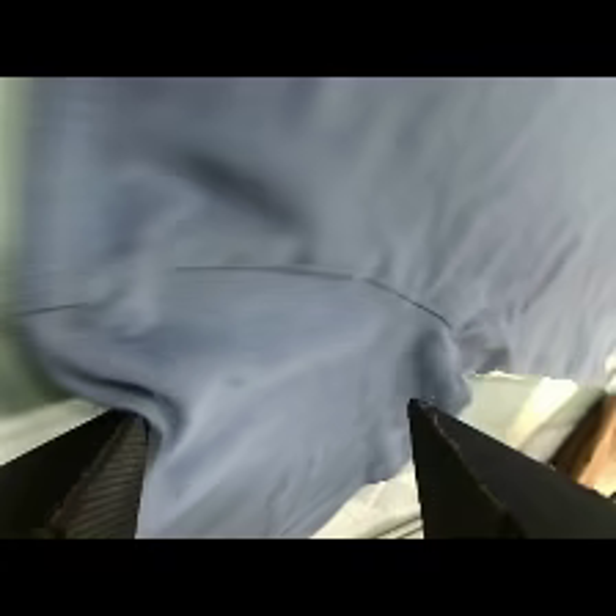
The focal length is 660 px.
**Estimate depth: the spot at pixel <31, 122>.
(1) 8 centimetres
(2) 5 centimetres
(3) 12 centimetres
(4) 18 centimetres**
3

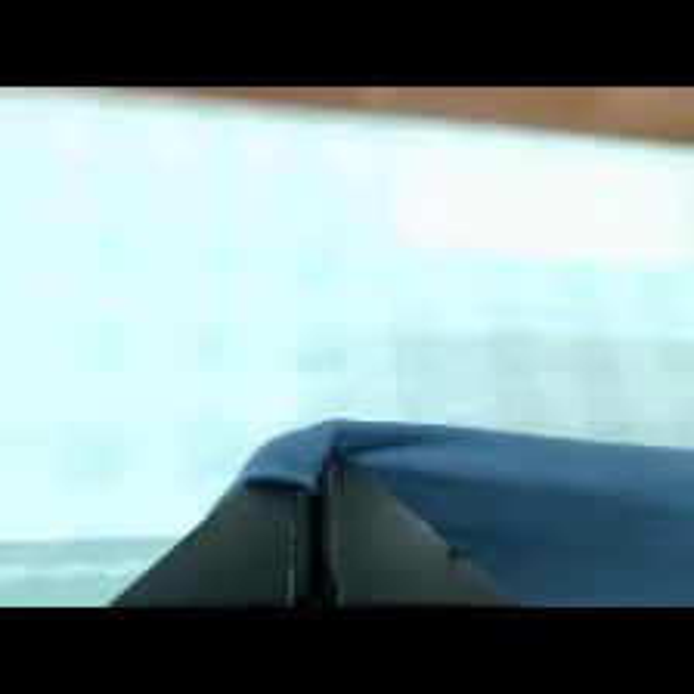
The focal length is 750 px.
**Estimate depth: the spot at pixel <565, 429>.
(1) 6 centimetres
(2) 12 centimetres
(3) 57 centimetres
(4) 26 centimetres**
3

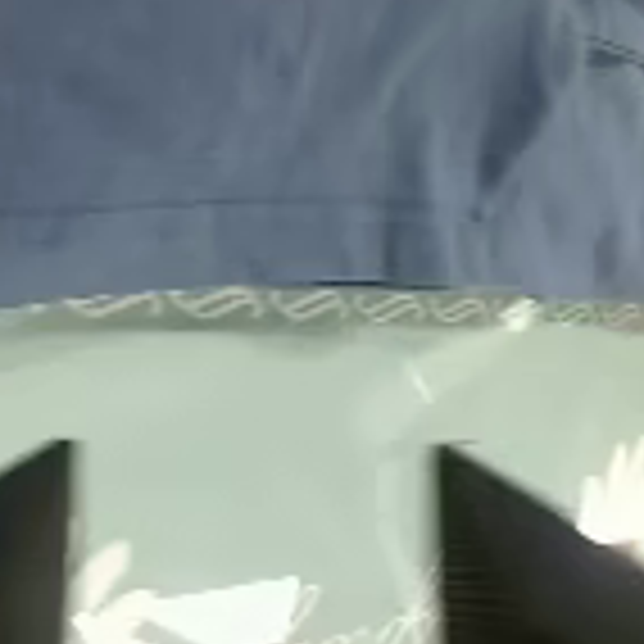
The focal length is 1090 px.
**Estimate depth: the spot at pixel <124, 628>.
(1) 20 centimetres
(2) 30 centimetres**
2

